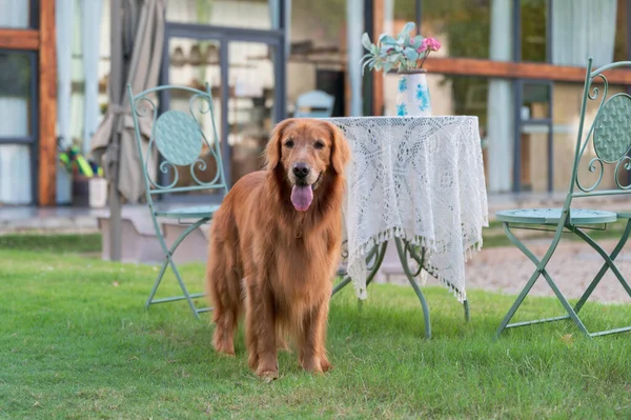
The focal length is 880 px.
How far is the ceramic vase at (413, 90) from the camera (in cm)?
454.7
